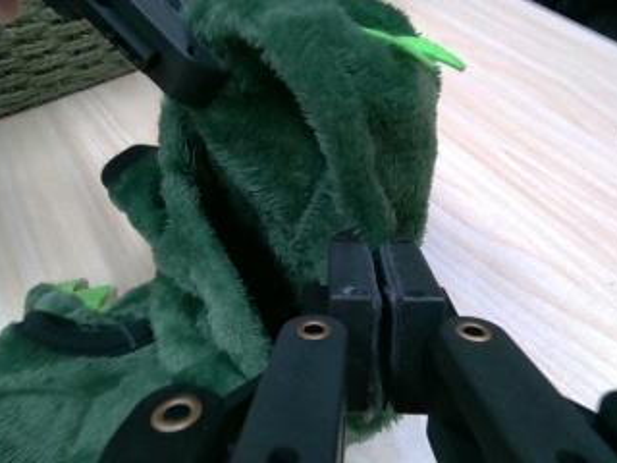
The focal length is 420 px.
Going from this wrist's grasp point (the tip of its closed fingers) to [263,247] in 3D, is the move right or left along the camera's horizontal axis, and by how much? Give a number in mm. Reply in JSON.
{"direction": "left", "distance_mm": 29}

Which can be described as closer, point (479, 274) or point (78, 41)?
point (479, 274)

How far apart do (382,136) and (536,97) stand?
0.856 ft

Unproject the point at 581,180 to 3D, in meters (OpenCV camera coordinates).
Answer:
(0.174, -0.033, 0.257)

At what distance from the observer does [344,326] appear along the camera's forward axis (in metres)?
0.068

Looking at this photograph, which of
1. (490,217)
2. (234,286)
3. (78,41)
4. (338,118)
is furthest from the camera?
(78,41)

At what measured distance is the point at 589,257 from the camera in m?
0.226

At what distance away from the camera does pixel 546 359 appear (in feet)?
0.642

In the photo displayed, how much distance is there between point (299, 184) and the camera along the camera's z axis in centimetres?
13.2

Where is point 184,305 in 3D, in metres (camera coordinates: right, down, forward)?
(-0.049, 0.030, 0.170)

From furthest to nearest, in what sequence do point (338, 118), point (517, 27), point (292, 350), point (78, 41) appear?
point (517, 27), point (78, 41), point (338, 118), point (292, 350)

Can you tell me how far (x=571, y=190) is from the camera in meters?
0.254

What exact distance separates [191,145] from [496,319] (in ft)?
0.547

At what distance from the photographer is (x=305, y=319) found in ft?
0.233

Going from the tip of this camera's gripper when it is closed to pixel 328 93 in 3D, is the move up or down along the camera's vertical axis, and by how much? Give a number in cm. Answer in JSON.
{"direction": "up", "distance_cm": 3.7}

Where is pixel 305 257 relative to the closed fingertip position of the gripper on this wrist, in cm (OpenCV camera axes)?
(-1.5, 0.1, 0.6)

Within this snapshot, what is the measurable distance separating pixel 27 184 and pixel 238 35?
0.727 ft

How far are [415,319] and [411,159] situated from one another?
0.055 metres

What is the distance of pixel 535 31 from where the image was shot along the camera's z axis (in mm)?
355

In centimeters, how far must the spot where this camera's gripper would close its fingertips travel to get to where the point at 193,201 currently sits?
5.4

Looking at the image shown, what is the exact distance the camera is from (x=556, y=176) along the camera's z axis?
10.25 inches

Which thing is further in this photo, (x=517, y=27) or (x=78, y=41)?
(x=517, y=27)

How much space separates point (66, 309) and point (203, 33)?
0.136 metres

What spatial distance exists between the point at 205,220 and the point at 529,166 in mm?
226

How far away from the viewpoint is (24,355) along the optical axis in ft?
0.571

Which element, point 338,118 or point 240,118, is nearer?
point 338,118

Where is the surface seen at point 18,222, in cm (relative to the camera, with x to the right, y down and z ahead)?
(-17.3, -0.5, 25.7)
